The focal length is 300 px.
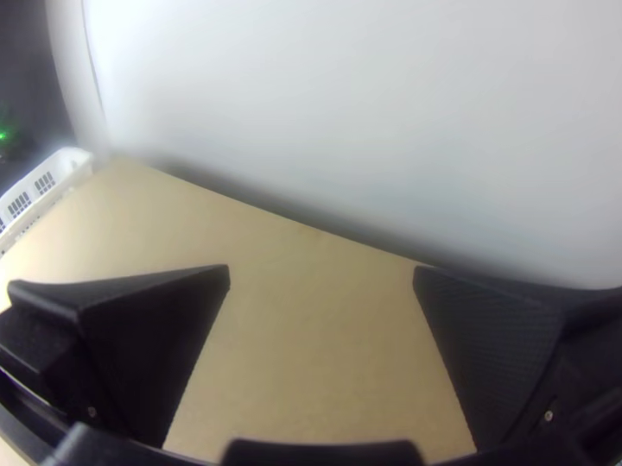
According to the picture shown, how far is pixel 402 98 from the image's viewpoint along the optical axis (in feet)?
1.280

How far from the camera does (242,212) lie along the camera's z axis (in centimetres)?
51.9

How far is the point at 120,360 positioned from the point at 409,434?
1.083 ft

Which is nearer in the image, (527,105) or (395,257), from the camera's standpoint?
(527,105)

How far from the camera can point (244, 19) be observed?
40.4 cm

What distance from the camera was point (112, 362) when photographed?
0.049m

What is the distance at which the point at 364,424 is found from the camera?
280 millimetres

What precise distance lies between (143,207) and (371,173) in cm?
44.8

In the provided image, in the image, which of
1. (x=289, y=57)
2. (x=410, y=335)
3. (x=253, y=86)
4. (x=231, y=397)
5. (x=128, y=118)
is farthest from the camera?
(x=128, y=118)

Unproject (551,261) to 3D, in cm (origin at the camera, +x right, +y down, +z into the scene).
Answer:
(46.0, 7.1, 43.3)

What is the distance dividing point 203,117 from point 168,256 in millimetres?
334

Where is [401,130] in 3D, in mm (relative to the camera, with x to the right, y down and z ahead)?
(140, -157, 425)

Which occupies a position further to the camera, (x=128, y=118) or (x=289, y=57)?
(x=128, y=118)

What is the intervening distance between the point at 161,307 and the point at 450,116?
1.409 feet

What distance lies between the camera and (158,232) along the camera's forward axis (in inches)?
18.95

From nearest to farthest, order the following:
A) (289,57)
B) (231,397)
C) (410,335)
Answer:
(231,397)
(410,335)
(289,57)

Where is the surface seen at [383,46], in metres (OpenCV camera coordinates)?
(0.102, -0.260, 0.347)

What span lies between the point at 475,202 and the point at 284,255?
32.6 cm

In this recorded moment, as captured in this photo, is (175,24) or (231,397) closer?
(231,397)

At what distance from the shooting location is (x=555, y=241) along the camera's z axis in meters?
0.406

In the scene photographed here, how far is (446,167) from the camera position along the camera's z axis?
0.429 meters

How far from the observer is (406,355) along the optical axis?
0.337 meters

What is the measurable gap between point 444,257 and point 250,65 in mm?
522
